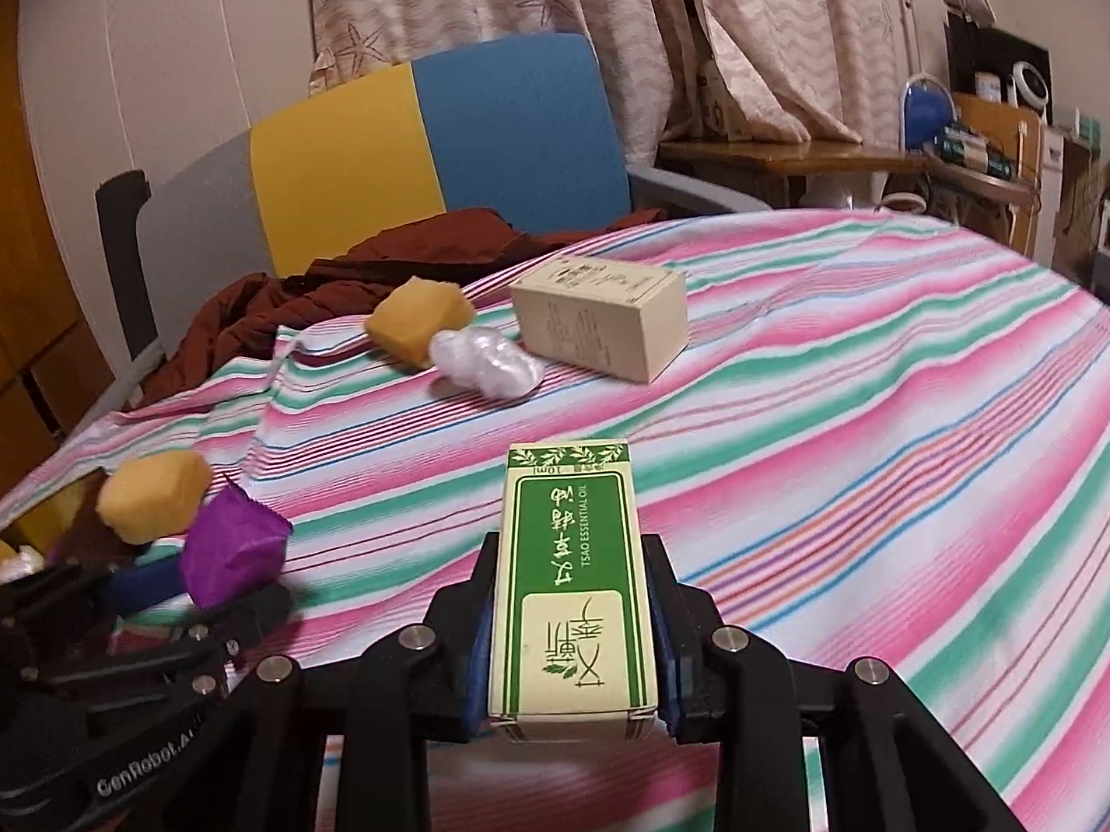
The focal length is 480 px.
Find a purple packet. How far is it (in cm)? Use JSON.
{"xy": [237, 537], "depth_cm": 13.1}
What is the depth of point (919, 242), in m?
0.378
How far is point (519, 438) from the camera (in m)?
0.242
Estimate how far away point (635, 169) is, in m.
0.904
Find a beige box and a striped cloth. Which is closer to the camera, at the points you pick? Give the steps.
Beige box: at (609, 316), depth ~ 25.0 cm
Striped cloth: at (903, 446), depth ~ 17.8 cm
Depths: 17.8 < 25.0
Closer: striped cloth
